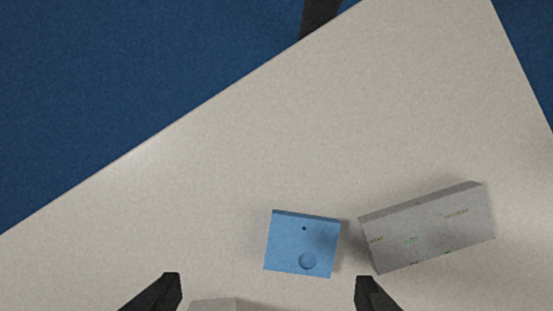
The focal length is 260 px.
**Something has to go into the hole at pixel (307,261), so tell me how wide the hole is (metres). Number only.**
0.02

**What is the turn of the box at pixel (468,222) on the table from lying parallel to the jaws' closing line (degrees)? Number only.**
19

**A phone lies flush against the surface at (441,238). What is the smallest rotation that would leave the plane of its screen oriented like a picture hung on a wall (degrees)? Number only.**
90

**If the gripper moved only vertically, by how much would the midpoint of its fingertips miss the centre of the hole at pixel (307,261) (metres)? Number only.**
0.05

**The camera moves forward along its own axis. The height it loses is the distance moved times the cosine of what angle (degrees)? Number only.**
4

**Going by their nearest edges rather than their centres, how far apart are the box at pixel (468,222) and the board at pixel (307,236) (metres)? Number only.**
0.02

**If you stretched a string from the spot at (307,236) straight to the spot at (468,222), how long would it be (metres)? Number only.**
0.15

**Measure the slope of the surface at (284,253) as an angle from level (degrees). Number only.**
0

